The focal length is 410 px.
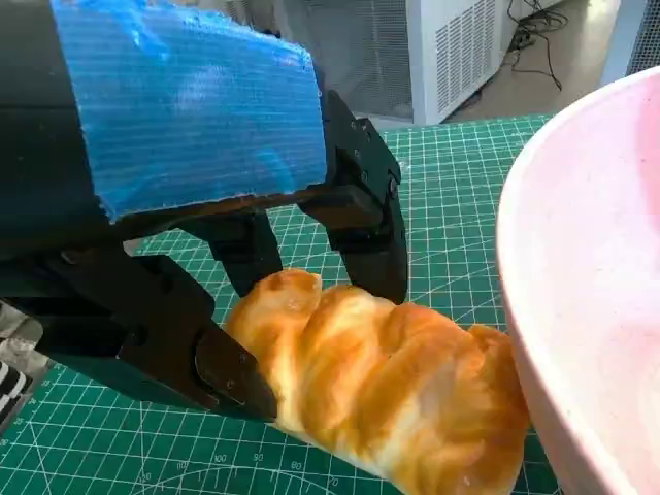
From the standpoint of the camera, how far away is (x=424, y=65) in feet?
4.23

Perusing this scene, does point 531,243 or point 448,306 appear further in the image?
point 448,306

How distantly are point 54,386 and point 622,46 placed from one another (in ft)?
4.02

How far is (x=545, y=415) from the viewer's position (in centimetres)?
6.8

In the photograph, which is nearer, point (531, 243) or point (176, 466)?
point (531, 243)

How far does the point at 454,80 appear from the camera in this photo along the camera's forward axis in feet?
4.79

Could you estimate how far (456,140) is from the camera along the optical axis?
30.4cm

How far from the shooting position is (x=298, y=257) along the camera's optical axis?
0.791 ft

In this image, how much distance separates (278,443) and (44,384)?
13.3cm

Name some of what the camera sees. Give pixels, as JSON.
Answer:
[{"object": "golden twisted bread loaf", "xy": [382, 388]}]

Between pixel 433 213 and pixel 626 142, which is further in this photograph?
pixel 433 213

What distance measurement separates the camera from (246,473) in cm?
15.5

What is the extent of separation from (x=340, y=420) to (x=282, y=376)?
2.0cm

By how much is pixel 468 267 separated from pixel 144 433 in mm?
173

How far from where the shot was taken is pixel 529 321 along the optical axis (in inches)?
2.76

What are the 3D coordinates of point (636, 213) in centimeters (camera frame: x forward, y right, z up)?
(14.5, 11.2, 1.3)

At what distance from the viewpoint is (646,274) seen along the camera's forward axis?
5.85 inches

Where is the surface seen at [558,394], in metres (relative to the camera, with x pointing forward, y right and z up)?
(0.061, 0.035, -0.022)
